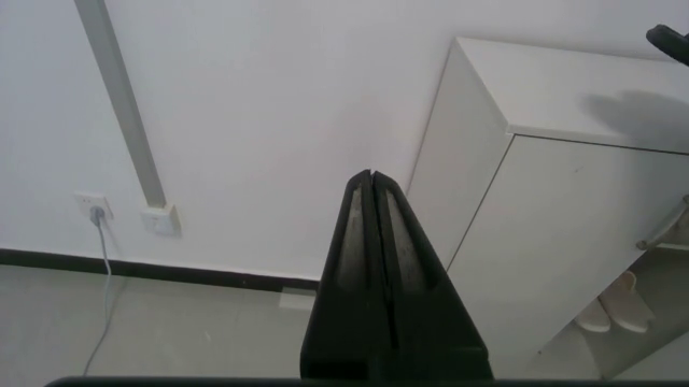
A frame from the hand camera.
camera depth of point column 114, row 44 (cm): 56.0
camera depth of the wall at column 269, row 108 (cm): 62.6
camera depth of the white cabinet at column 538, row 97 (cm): 36.8
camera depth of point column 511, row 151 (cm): 32.8
